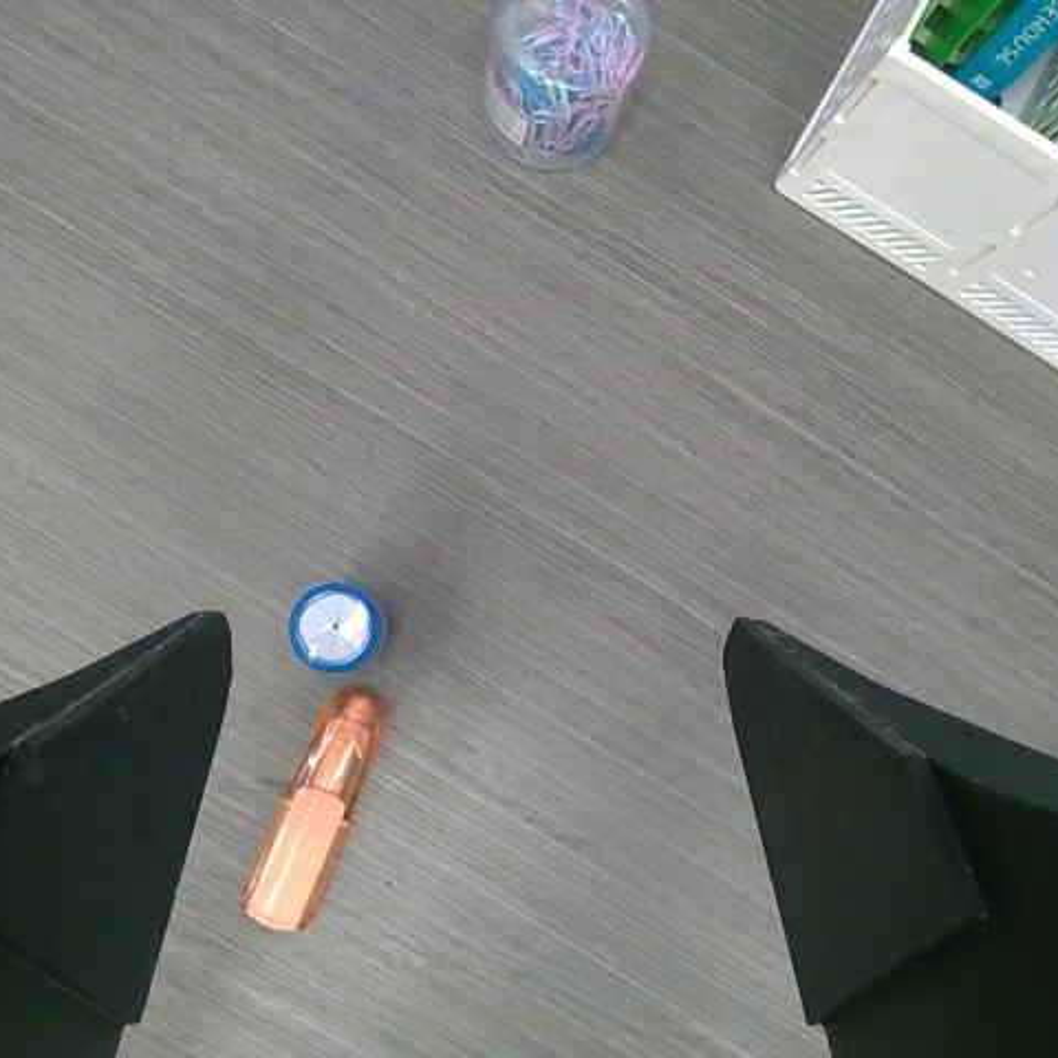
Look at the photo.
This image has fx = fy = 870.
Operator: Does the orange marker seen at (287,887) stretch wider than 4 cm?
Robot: No
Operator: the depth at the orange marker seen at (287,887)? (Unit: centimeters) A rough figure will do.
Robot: Roughly 30 cm
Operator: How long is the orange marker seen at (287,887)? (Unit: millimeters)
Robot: Roughly 86 mm
